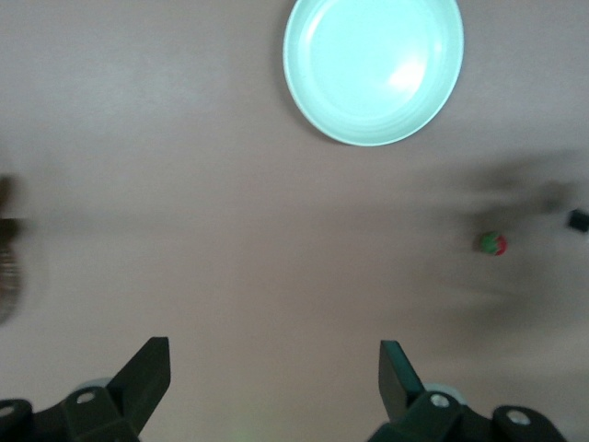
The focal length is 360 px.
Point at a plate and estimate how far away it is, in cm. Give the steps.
Position in the image: (373, 69)
Endpoints: (284, 73), (458, 73)
Size in pixels = 458 - 284 = 174 px
Actual size: about 19.6 cm
Distance from the camera = focal length * actual size / size in pixels = 360 * 19.6 / 174 = 40.6 cm
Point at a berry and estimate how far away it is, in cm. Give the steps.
Position in the image: (492, 242)
Endpoints: (493, 231), (493, 255)
Size in pixels = 255 - 231 = 24 px
Actual size: about 3.3 cm
Distance from the camera = focal length * actual size / size in pixels = 360 * 3.3 / 24 = 49.5 cm
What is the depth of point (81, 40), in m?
0.40
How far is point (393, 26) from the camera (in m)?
0.40
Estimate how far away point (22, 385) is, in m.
0.54
